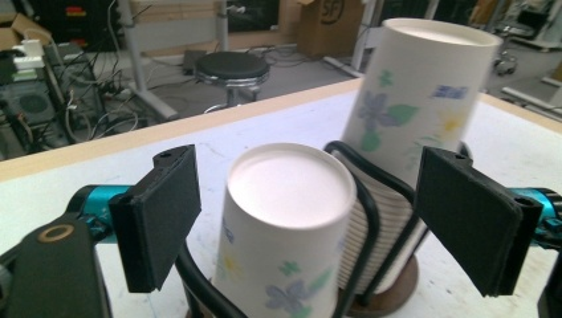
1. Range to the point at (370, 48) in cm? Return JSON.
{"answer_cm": 239.3}
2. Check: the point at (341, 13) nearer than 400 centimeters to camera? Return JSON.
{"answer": true}
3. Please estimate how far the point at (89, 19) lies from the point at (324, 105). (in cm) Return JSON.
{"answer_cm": 247.2}
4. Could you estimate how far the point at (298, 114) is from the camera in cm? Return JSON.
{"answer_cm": 46.2}
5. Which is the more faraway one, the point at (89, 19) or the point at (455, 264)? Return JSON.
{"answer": "point at (89, 19)"}
